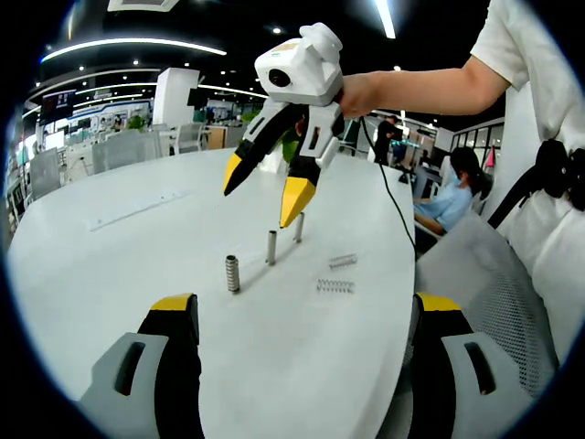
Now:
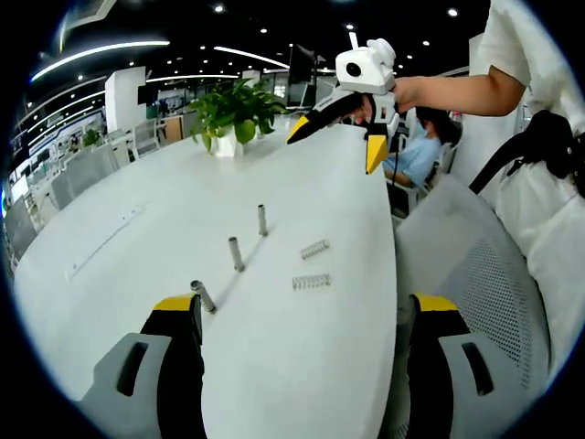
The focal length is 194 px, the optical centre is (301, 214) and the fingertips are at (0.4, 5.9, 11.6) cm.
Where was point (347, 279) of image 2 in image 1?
[368, 291]
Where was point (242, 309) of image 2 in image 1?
[266, 297]
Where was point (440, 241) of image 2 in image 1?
[457, 269]
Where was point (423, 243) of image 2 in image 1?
[442, 271]
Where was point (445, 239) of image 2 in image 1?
[463, 267]
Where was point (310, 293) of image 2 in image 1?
[332, 297]
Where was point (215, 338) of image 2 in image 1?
[233, 317]
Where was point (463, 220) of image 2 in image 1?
[480, 251]
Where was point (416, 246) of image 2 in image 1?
[436, 276]
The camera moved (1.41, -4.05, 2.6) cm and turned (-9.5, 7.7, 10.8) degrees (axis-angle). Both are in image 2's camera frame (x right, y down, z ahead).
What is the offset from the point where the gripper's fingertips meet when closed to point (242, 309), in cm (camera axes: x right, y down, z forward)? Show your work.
In image 1: (266, 297)
Lens distortion: too large to triangulate
Estimated depth ≈ 21.6 cm
Right of the camera ≈ -7.4 cm
Down from the camera ≈ 11.9 cm
From the fingertips = (right, down, depth) − fingertips = (-7.4, 11.9, 21.6) − (0.4, 5.9, 11.6) = (-7.8, 6.0, 10.0) cm
Between the fingers? no
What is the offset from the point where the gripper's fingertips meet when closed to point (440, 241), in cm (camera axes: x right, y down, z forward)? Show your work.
In image 1: (457, 269)
Lens distortion: noticeable, but triangulation still works here
Without the rotation = (457, 269) rotated by (9.5, -7.7, -10.8) degrees = (419, 208)
Disparity in y = 208 − 241 = -33 px
Pixels from centre = 208 − 214 = -6 px
Depth = (focal length × move down − pixels from centre × move ahead) ÷ disparity = (194 × (-4.05) − (-6) × 2.6) ÷ (-33) = (-785.7 − (-15.6)) ÷ (-33) = -770.1 ÷ (-33) = 23.3 cm
Right of the camera ≈ 20.5 cm
Down from the camera ≈ 4.0 cm
From the fingertips = (right, down, depth) − fingertips = (20.5, 4.0, 23.3) − (0.4, 5.9, 11.6) = (20.1, -1.9, 11.7) cm
Between the fingers? no
